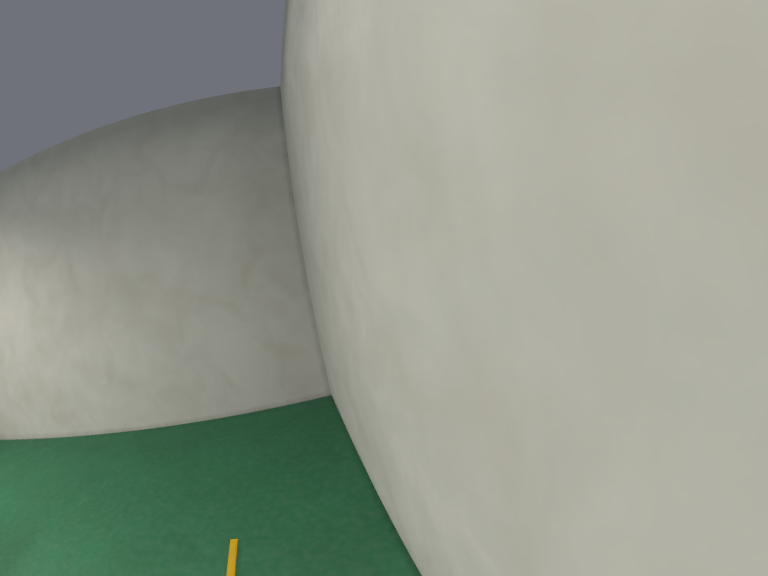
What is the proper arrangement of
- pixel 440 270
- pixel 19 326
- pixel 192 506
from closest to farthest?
pixel 440 270
pixel 192 506
pixel 19 326

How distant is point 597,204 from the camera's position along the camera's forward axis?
0.585 feet

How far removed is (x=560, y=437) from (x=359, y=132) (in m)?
0.62

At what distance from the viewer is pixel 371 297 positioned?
0.79 m

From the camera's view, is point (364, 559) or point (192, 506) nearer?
point (364, 559)

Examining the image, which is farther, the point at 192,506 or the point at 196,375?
the point at 196,375

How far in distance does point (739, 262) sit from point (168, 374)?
334.8cm

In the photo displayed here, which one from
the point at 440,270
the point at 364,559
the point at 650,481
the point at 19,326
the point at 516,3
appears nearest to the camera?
the point at 650,481

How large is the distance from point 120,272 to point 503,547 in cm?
330.9

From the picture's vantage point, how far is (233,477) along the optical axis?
1.73m

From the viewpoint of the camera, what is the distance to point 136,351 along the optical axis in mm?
2465

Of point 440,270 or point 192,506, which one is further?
point 192,506

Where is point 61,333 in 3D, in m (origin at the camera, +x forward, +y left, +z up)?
(2.196, 3.136, -0.442)

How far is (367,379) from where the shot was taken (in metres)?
1.05

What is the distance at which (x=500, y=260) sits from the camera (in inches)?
11.55

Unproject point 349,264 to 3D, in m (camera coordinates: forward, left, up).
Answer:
(0.963, 0.099, 0.067)

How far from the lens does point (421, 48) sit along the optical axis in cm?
32.7

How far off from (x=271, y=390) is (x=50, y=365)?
2.44 meters

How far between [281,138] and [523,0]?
3.05 m

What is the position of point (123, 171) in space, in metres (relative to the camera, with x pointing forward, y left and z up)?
(2.360, 2.428, 1.086)

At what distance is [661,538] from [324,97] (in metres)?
1.12

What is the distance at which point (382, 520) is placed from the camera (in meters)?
1.28

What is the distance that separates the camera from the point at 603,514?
189 mm
